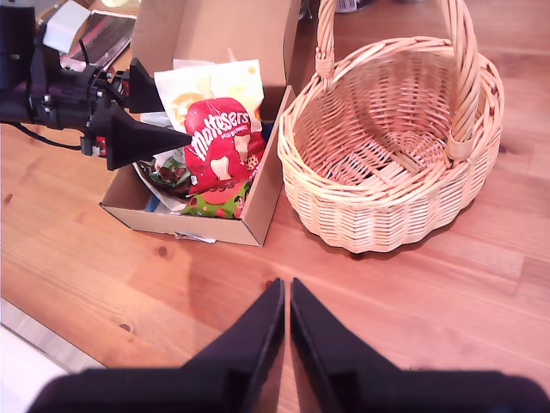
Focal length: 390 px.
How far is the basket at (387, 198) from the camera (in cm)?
34.3
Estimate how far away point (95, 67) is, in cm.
40.7
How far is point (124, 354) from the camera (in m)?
0.443
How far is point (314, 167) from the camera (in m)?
0.472
